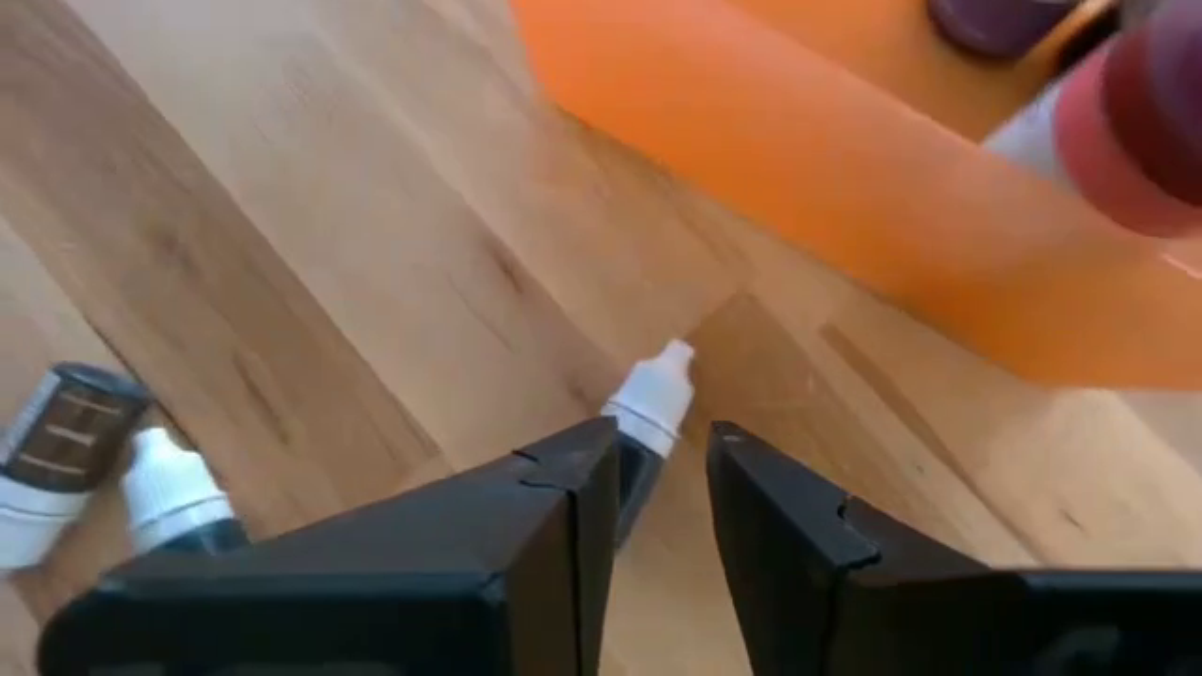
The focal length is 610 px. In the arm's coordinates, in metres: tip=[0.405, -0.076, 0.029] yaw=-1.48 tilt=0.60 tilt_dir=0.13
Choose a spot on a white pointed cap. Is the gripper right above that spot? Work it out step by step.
White pointed cap: pixel (658, 384)
Where the gripper would land: (665, 448)
Error right in the picture: about -0.001 m
Error up in the picture: about 0.014 m
Picture right, in the arm's axes = (cos(yaw), sin(yaw)) = (cos(-1.48), sin(-1.48)) = (0.091, -0.996)
Picture up, in the arm's axes = (-sin(yaw), cos(yaw)) = (0.996, 0.091)
Move = error right * picture right + error up * picture up = -0.001 * (0.091, -0.996) + 0.014 * (0.996, 0.091) = (0.014, 0.002) m
New position = tip + move = (0.405, -0.076) + (0.014, 0.002) = (0.419, -0.074) m
Distance to move = sqrt(0.014^2 + 0.002^2) = 0.014 m
Lined up (within 0.02 m)? 0.014 < 0.02, so yes
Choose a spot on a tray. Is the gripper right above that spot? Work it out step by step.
Tray: pixel (846, 171)
Where the gripper would land: (665, 448)
Error right in the picture: about 0.034 m
Error up in the picture: about 0.050 m
Picture right, in the arm's axes = (cos(yaw), sin(yaw)) = (cos(-1.48), sin(-1.48)) = (0.091, -0.996)
Picture up, in the arm's axes = (-sin(yaw), cos(yaw)) = (0.996, 0.091)
Move = error right * picture right + error up * picture up = 0.034 * (0.091, -0.996) + 0.050 * (0.996, 0.091) = (0.053, -0.029) m
New position = tip + move = (0.405, -0.076) + (0.053, -0.029) = (0.458, -0.105) m
Distance to move = sqrt(0.053^2 + (-0.029)^2) = 0.060 m
Lined up (within 0.02 m)? 0.060 >= 0.02, so no
